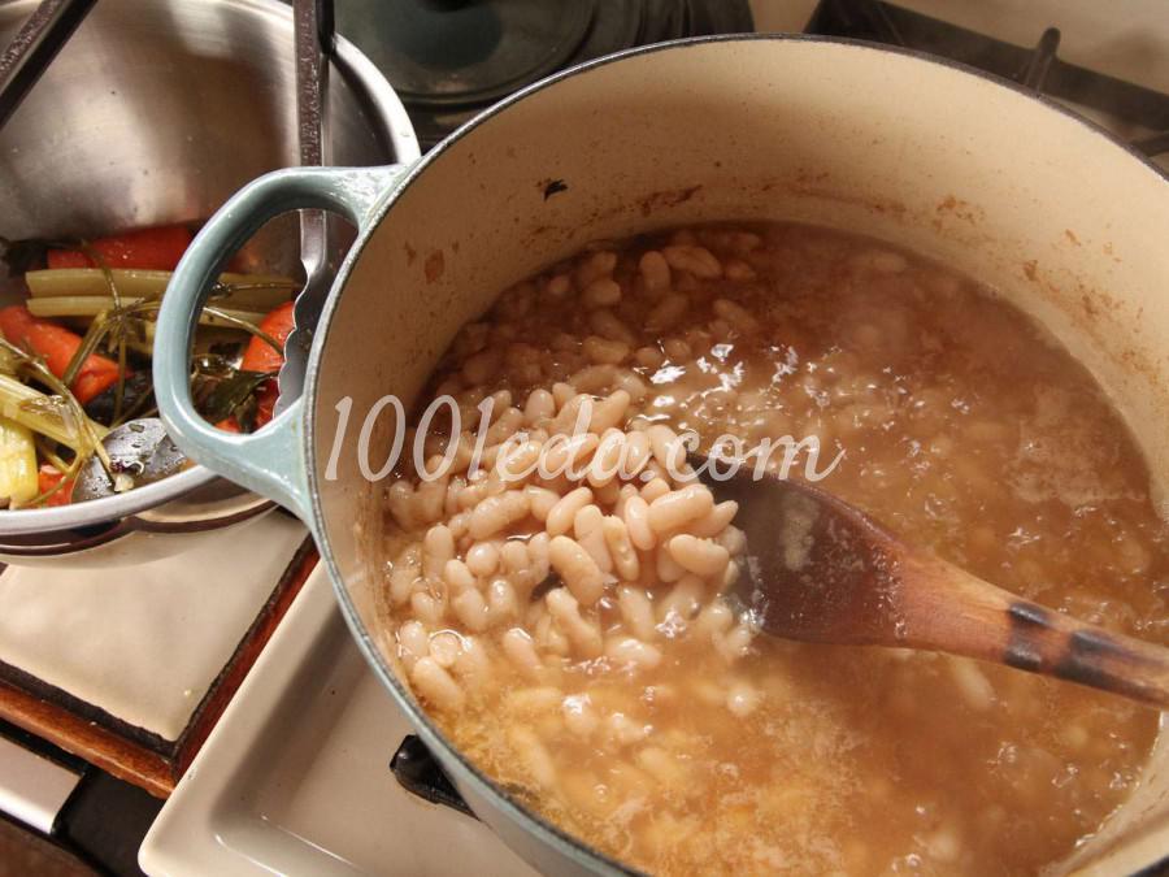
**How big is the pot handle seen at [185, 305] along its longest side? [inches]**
4.0 inches

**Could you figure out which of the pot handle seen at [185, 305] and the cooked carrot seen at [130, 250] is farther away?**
the cooked carrot

